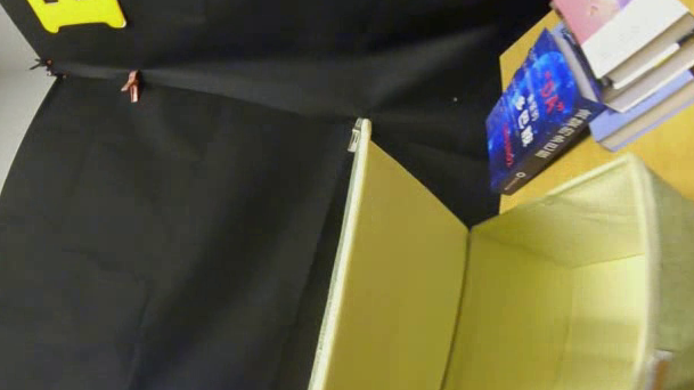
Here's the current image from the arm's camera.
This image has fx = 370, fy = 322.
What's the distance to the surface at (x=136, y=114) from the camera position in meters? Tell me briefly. 1.051 m from the camera.
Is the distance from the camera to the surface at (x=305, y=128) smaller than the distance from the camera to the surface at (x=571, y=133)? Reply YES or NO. NO
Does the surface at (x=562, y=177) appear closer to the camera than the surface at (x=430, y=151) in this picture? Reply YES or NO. YES
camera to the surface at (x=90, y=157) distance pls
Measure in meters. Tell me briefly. 0.976 m.
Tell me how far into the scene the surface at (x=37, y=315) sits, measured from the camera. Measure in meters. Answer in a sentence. I'd estimate 0.771 m.
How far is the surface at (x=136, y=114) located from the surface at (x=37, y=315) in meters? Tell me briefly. Estimated: 0.789 m.
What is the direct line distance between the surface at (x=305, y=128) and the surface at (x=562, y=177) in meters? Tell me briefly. roughly 0.779 m
